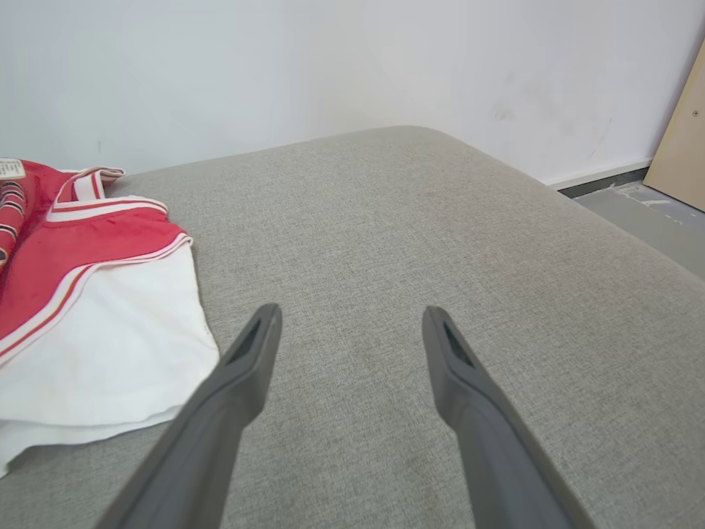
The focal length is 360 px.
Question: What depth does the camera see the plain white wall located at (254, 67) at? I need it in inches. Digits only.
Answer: 21.3

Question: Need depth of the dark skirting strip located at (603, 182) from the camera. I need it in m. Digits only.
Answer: 0.996

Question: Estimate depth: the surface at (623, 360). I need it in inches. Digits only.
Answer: 7.4

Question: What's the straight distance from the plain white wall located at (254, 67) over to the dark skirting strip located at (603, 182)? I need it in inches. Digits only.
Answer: 37.9

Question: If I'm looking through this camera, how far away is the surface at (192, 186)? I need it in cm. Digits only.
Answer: 34.1

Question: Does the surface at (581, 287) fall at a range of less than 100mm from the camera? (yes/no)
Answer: No.

